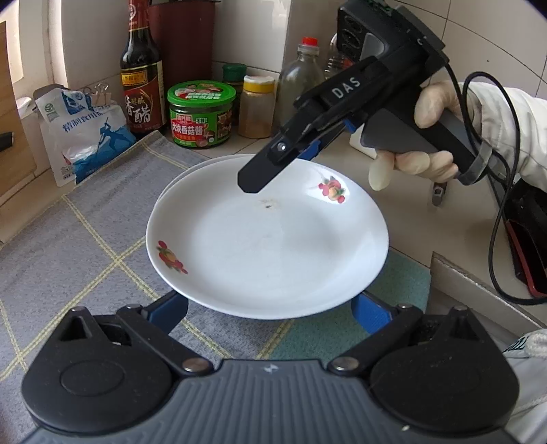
1. Nearer to camera: the spot at pixel column 123, row 350, or the spot at pixel column 225, row 221?
the spot at pixel column 123, row 350
2. I'm wondering how far the spot at pixel column 123, row 350 is from the spot at pixel column 200, row 143. No need to be exact.
about 0.34 meters
3. Is the spot at pixel column 200, row 143 nearer to the camera than the spot at pixel column 346, row 102, or the other way round?
the spot at pixel column 346, row 102
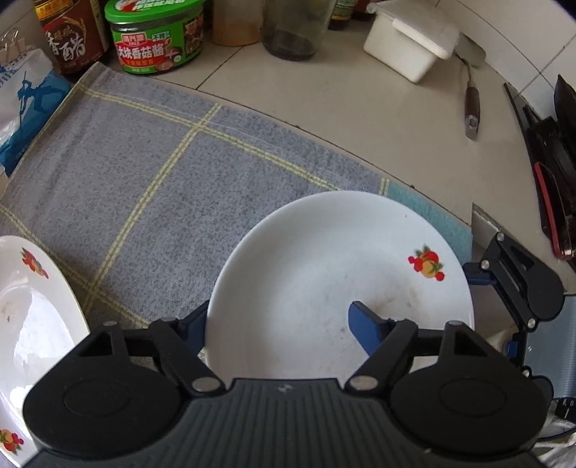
4. Nearer to camera: the spot at pixel column 471, row 344, or the spot at pixel column 217, row 146?
the spot at pixel column 471, row 344
5. I'm wondering how far the spot at pixel column 471, row 344 is from the spot at pixel column 217, row 146. No need to be exact.
about 0.21 meters
6. Is the spot at pixel column 332, row 310 nearer to the camera than the spot at pixel column 259, row 187, or the other way round?
the spot at pixel column 332, row 310
